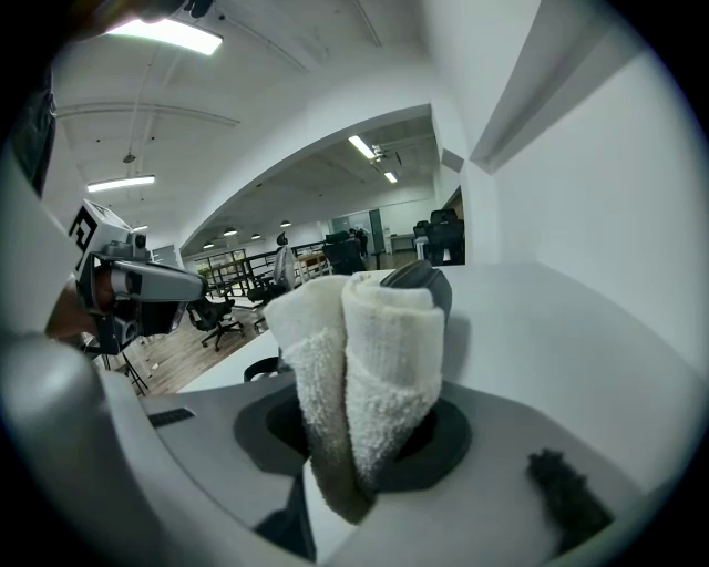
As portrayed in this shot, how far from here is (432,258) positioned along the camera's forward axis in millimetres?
2209

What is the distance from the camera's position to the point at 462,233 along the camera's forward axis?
1.868 meters

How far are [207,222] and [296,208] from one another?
2.738 meters

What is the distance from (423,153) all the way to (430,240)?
142.57 inches

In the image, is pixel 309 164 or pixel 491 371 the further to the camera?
pixel 309 164

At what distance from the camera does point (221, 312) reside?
1.767 metres

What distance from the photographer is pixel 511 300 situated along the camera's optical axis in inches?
13.97

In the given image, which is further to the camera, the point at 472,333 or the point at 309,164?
the point at 309,164

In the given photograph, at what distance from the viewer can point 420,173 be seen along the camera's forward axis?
4.802m

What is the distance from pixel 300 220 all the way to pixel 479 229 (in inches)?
204.40

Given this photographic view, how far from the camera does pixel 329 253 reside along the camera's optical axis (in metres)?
2.139

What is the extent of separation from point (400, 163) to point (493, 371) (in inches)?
200.04

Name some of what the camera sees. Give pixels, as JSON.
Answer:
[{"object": "cloth", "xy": [360, 356]}]

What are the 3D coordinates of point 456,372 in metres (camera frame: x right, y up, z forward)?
(0.150, -0.130, 0.212)

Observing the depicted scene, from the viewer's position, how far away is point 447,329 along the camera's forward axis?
0.318 meters

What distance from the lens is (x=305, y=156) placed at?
179.5 cm

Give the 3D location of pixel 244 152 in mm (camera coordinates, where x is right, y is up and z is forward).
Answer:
(-1789, 2133, 1940)

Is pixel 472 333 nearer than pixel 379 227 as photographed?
Yes
